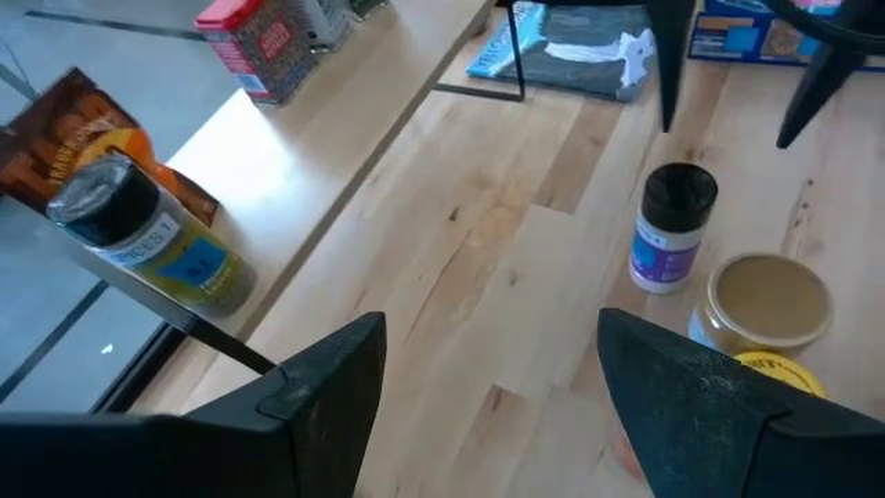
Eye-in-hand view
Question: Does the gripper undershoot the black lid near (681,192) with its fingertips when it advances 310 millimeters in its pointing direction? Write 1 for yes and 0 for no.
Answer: 0

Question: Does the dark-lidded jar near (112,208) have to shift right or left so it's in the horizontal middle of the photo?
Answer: right

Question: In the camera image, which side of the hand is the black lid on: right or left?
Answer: right

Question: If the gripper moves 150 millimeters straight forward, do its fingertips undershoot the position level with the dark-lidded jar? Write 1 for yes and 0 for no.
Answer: 0

